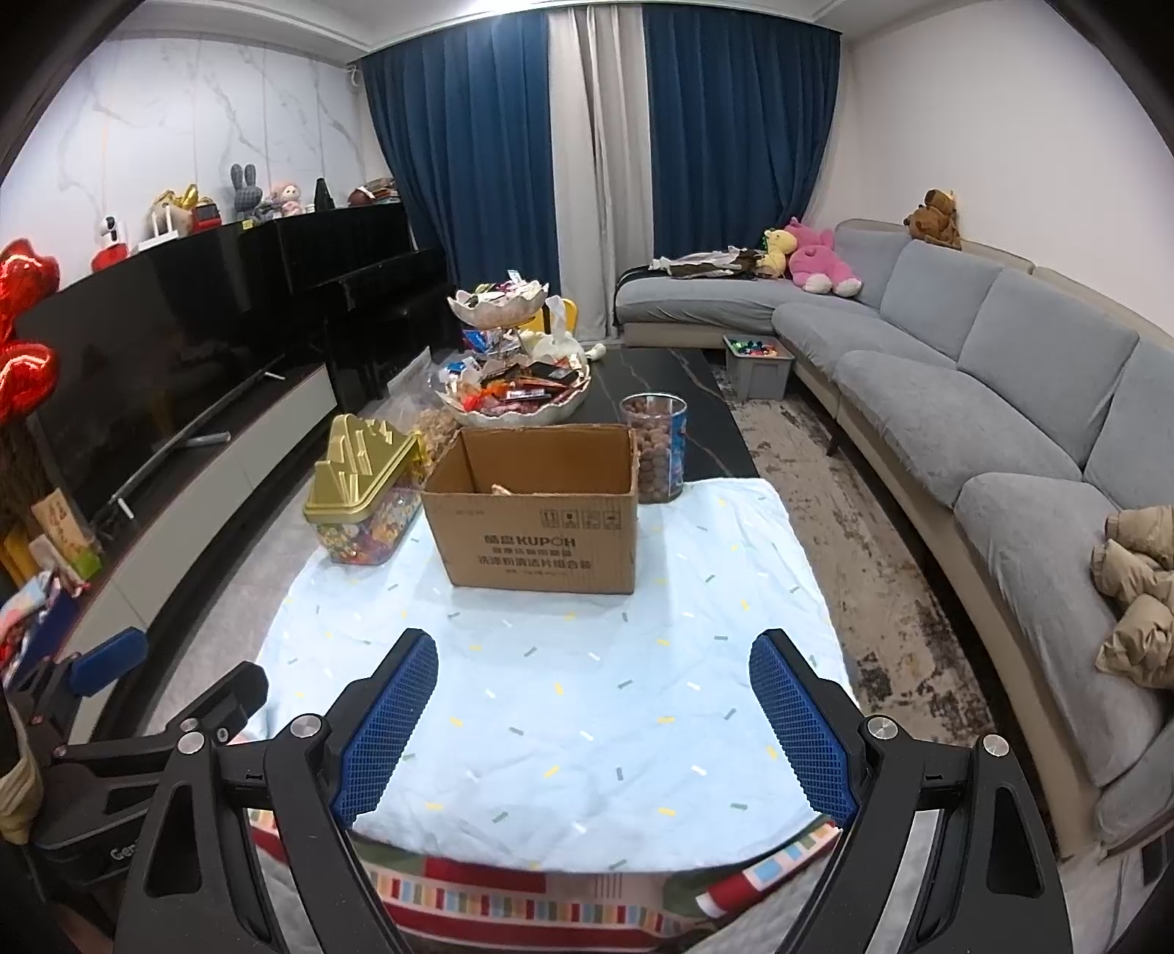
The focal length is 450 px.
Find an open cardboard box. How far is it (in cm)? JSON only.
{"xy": [539, 511], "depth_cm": 46.5}
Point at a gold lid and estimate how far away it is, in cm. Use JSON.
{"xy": [363, 489], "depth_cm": 56.4}
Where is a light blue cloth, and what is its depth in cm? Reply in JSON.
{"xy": [558, 676], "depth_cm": 45.1}
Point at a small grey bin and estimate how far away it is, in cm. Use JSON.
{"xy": [757, 360], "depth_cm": 176.3}
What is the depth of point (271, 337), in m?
1.568
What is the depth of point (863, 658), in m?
0.834
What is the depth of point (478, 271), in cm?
254.1
